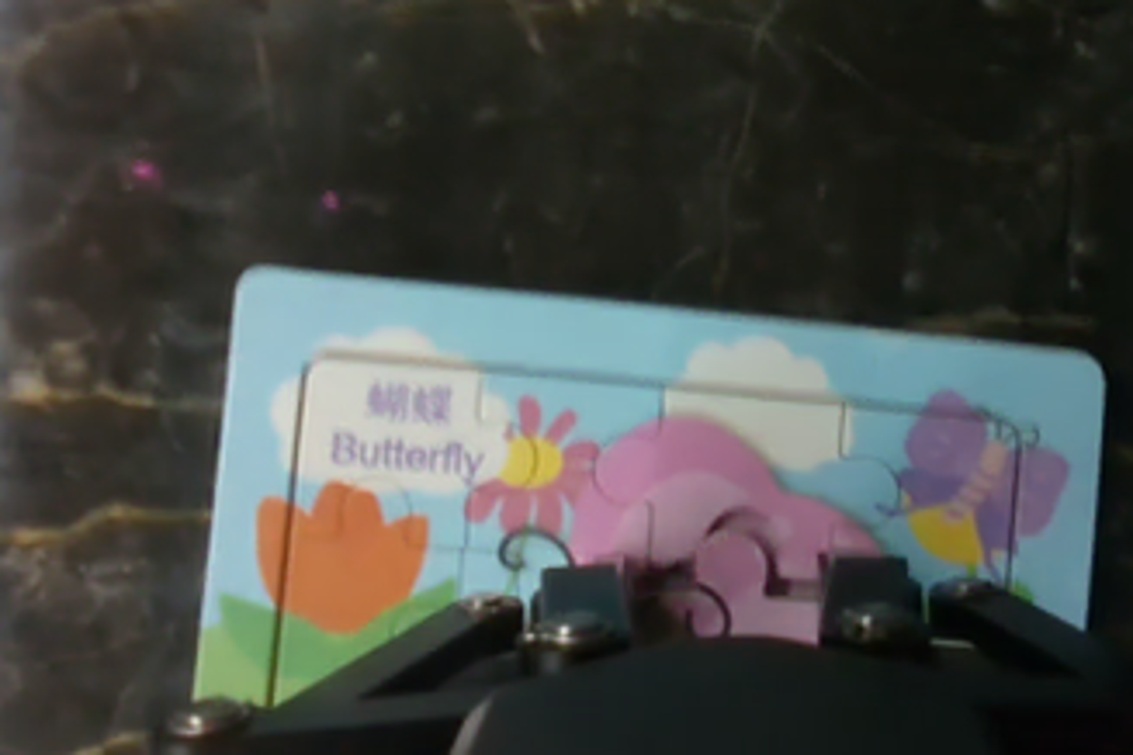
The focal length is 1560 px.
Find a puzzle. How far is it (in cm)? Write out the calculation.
Location: (483, 438)
Opposite edges: (219, 481), (1088, 566)
Size in the image = √((1088 - 219)² + (566 - 481)²) = 873 px
Real size ≈ 14.7 cm
Depth = focal length · real size / size in the image = 1560 · 14.7 / 873 = 26.3 cm
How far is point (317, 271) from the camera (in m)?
0.269
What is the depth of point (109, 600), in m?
0.269
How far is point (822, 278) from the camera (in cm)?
26.9
